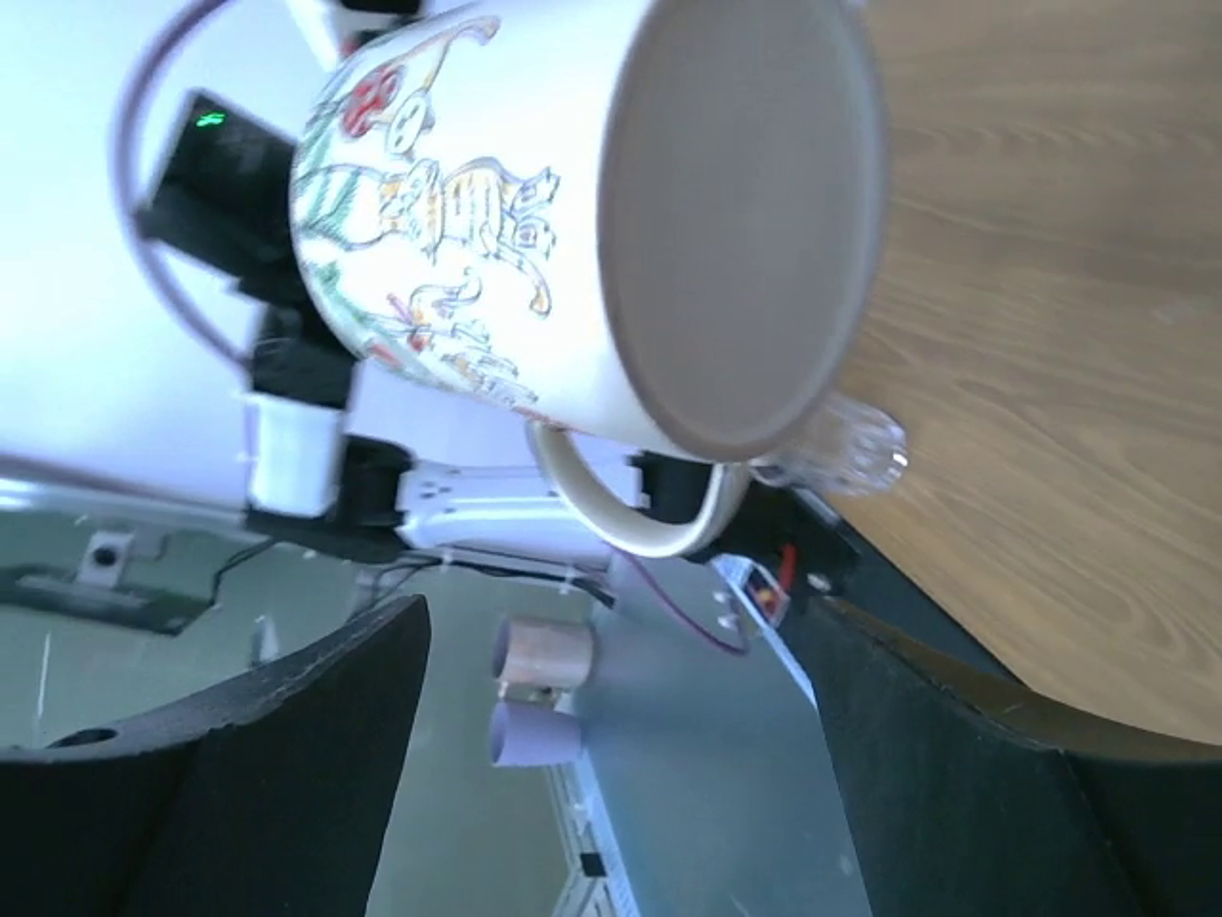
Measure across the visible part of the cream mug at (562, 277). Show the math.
Real size ≈ 13.8 cm
Opposite edges: (304, 277), (871, 277)
Size in the image = 871 − 304 = 567 px
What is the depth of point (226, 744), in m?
0.074
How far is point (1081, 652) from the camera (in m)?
0.404
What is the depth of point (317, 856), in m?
0.096
